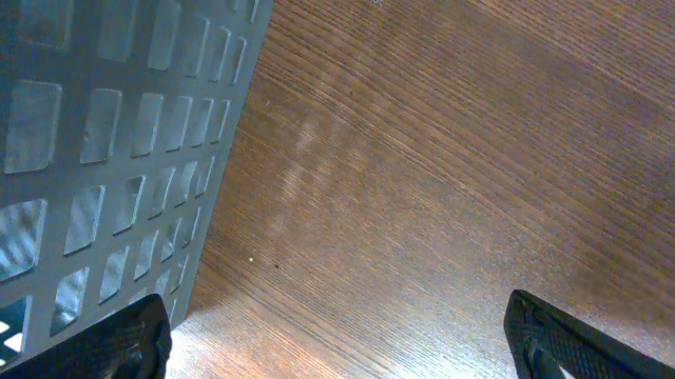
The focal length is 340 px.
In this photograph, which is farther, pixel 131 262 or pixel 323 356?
pixel 323 356

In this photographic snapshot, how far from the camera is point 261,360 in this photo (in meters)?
0.29

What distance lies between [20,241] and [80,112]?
0.04m

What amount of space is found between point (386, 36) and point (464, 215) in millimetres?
130

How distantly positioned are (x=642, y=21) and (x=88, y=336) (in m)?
0.29

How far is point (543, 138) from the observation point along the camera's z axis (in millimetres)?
215

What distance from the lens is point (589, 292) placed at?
229 mm

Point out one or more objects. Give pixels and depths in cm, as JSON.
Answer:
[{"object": "grey basket", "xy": [105, 137], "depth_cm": 11.7}]

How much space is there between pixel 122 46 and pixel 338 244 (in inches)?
7.21

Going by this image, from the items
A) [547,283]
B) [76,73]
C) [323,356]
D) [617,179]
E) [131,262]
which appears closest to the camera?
[76,73]

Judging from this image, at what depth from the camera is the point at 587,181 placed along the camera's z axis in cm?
21.5

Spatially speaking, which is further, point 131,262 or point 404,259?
point 404,259

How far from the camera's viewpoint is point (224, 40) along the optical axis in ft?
0.56

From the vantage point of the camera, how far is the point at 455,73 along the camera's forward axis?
0.22m

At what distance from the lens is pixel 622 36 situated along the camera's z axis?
0.648ft

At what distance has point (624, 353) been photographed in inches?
2.54

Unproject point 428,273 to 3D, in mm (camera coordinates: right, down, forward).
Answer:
(64, 60, 246)

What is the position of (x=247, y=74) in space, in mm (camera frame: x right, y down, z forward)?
(-61, -77, 227)
